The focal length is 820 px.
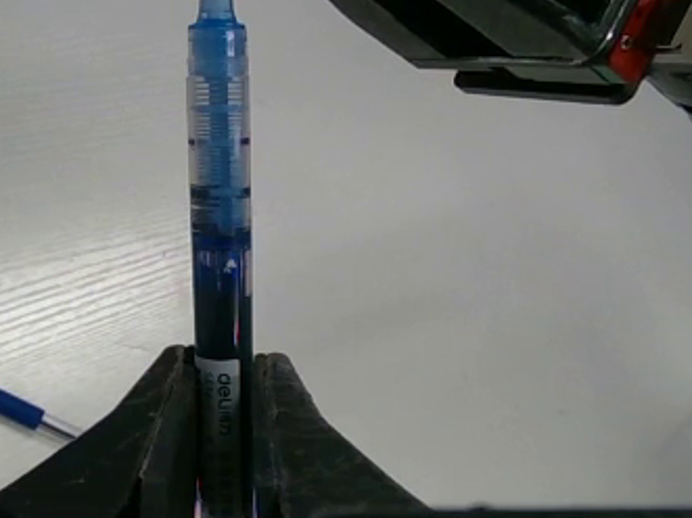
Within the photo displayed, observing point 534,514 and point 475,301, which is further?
point 475,301

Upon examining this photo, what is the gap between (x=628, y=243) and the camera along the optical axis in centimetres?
64.3

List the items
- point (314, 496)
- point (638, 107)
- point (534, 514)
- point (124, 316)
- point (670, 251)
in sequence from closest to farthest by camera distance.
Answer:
1. point (534, 514)
2. point (314, 496)
3. point (124, 316)
4. point (670, 251)
5. point (638, 107)

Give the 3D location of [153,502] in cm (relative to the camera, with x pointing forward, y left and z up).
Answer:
(8.3, 2.0, -2.5)

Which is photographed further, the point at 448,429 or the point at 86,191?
the point at 448,429

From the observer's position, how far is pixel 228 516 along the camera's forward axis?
134 mm

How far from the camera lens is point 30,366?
1.213 ft

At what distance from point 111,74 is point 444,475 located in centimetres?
29.8

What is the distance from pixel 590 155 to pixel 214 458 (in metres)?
0.585

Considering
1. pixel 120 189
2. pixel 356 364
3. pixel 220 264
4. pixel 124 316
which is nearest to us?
pixel 220 264

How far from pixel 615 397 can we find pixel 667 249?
0.516 feet

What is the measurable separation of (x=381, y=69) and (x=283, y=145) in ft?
0.383

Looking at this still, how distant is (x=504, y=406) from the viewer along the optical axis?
51.0cm

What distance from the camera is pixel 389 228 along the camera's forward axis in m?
0.523

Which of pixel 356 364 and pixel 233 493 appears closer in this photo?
pixel 233 493

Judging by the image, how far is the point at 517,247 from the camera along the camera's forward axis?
22.73 inches

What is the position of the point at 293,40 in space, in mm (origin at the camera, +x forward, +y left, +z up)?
(552, 36, 146)

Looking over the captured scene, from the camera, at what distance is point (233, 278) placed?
12.7 centimetres

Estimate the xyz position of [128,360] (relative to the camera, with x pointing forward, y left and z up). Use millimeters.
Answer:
(397, 108, -50)

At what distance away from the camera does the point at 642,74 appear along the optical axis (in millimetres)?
145

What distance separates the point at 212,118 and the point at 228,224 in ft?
0.054

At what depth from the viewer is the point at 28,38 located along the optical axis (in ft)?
1.462

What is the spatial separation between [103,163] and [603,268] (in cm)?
36.8
